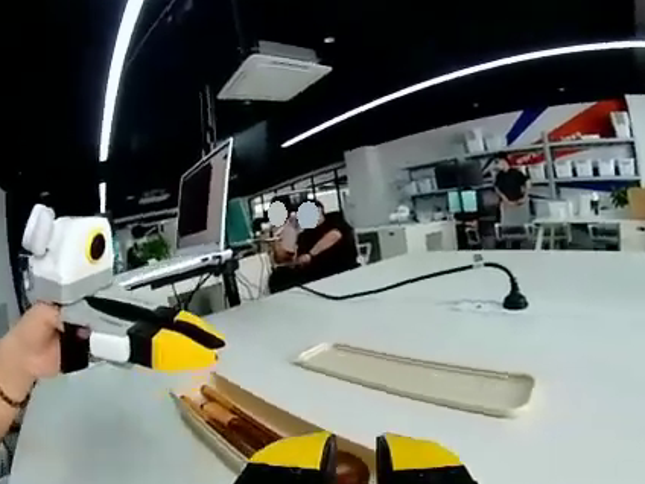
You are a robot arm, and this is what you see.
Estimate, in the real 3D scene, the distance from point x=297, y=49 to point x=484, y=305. 3126 mm
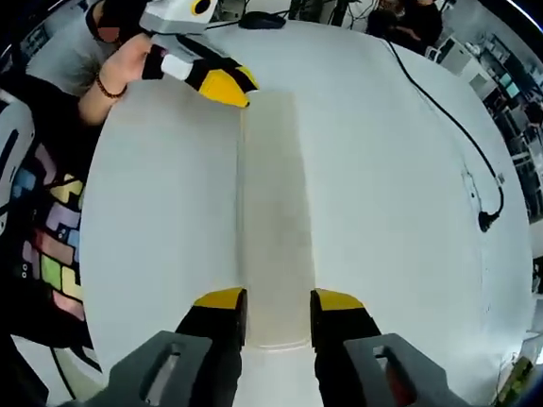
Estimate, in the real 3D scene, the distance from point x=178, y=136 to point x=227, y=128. 58 mm
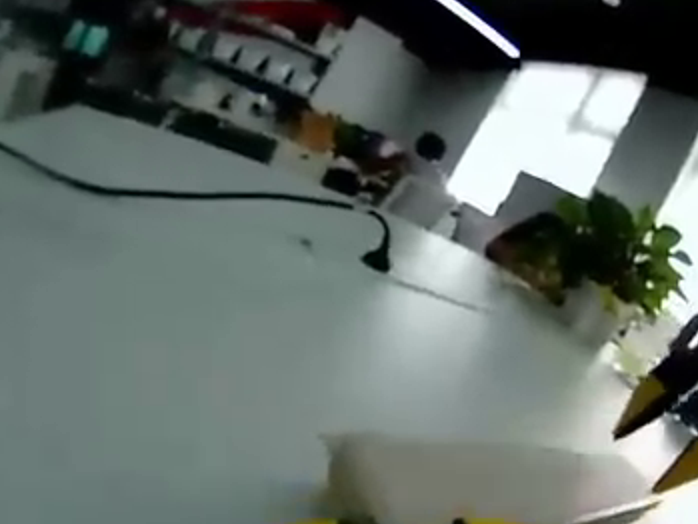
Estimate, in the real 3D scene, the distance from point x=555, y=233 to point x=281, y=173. 690 mm
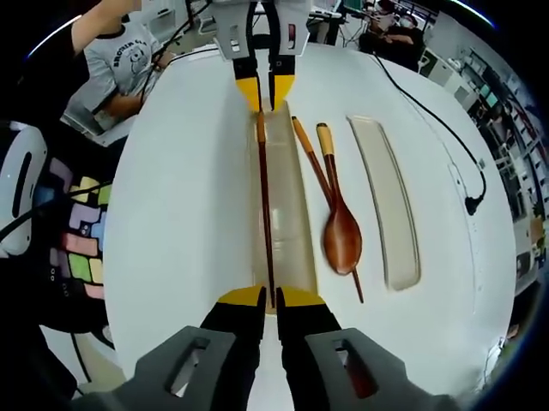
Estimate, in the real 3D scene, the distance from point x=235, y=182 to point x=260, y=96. 94 mm
